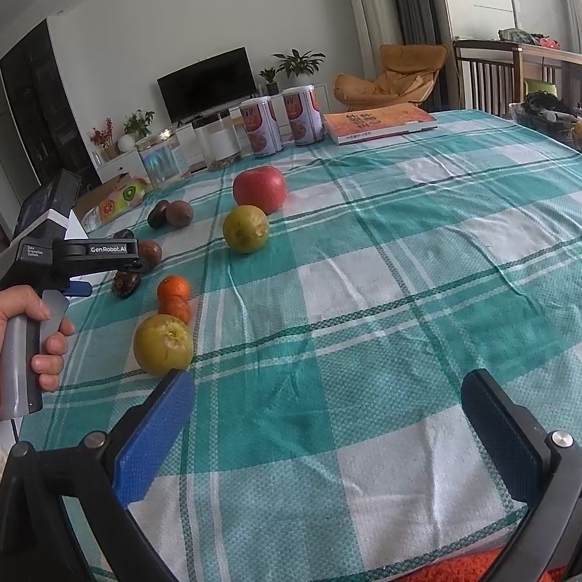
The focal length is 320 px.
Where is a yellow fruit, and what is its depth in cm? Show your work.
Location: (246, 229)
Opposite edges: (245, 205), (245, 253)
Size in the image = 253 - 205 = 48 px
Real size ≈ 5.0 cm
Distance = focal length · real size / size in the image = 320 · 5.0 / 48 = 33.3 cm
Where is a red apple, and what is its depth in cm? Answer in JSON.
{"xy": [260, 185], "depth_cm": 36.2}
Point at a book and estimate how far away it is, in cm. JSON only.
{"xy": [402, 118], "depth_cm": 55.6}
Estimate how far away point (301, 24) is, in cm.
217.8
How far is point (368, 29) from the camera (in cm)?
210.4
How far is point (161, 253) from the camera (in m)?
0.35
